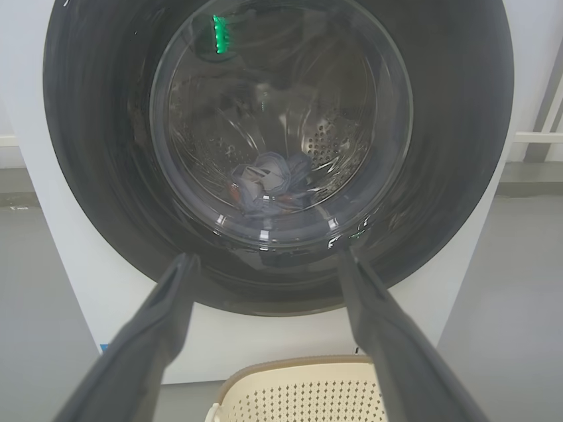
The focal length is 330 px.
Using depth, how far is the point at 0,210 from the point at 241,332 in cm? roughly 123 centimeters
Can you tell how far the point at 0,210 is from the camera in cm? Around 119 centimeters.
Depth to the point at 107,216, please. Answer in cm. It's 37 centimeters away.
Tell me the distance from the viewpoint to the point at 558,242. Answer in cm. Close to 107 centimeters.
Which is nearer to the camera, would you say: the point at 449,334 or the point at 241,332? The point at 241,332 is nearer.
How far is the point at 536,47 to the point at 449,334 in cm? 58 centimeters
